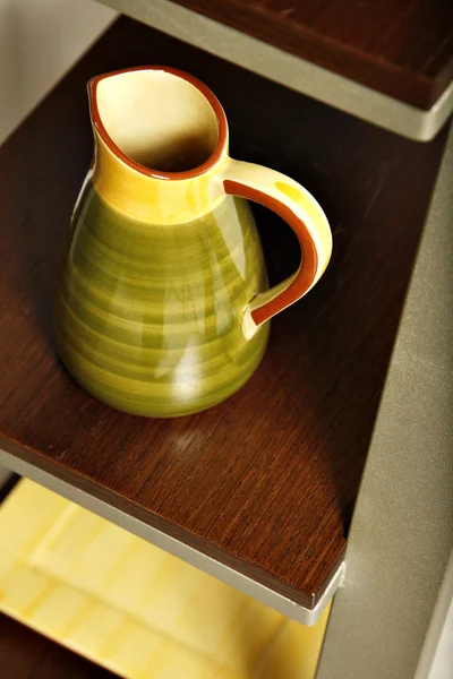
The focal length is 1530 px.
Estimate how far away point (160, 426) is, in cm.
104.8
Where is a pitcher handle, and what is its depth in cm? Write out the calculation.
Location: (297, 220)
Endpoints: (267, 168), (295, 301)
Span in the image = sqrt((295 - 267)^2 + (301 - 168)^2) = 136 px
True span: about 8.0 cm
Distance from the camera = focal length * true span / span in the image = 1530 * 8.0 / 136 = 90.0 cm
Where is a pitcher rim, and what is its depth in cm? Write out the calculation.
Location: (138, 165)
Endpoints: (88, 96), (225, 146)
Span in the image = sqrt((225 - 88)^2 + (146 - 96)^2) = 146 px
True span: about 8.5 cm
Distance from the camera = focal length * true span / span in the image = 1530 * 8.5 / 146 = 89.1 cm
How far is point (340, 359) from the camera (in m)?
1.090
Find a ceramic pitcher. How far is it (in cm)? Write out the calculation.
Location: (171, 250)
Endpoints: (168, 413), (178, 70)
Span in the image = sqrt((178 - 168)^2 + (413 - 70)^2) = 343 px
True span: about 21.1 cm
Distance from the camera = focal length * true span / span in the image = 1530 * 21.1 / 343 = 94.1 cm
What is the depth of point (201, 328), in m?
0.960
